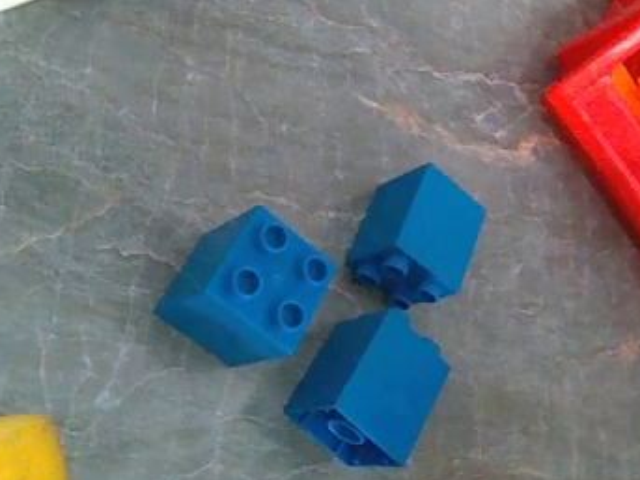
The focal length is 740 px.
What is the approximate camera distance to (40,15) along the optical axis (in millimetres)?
235

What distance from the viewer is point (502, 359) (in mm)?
308

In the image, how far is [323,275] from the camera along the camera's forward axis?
0.722 feet

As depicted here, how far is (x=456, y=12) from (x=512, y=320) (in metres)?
0.148

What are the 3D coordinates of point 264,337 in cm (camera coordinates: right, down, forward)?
(-1.5, 2.7, 21.1)

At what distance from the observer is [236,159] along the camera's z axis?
0.261 meters

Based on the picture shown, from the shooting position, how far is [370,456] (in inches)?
9.61

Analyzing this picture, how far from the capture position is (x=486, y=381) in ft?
0.984

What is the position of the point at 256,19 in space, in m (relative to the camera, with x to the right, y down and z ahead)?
(-0.024, -0.084, 0.279)

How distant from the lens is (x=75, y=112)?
0.234m

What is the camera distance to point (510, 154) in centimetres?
34.0

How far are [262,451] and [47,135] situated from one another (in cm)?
11.8

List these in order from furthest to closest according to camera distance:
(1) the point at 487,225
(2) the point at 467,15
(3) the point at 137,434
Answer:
(2) the point at 467,15
(1) the point at 487,225
(3) the point at 137,434

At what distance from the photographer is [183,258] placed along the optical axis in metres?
0.243

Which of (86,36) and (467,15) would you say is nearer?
(86,36)

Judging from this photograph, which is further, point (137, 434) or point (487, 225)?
point (487, 225)

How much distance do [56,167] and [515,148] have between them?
20.8 centimetres

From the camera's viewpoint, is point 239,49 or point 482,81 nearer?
point 239,49

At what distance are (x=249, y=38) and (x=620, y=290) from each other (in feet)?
0.736

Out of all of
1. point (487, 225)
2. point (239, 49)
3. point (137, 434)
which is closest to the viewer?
point (137, 434)

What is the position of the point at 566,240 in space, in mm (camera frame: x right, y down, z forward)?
(120, 0, 348)

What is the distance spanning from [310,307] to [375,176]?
0.296 feet

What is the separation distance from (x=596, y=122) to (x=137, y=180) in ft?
0.678
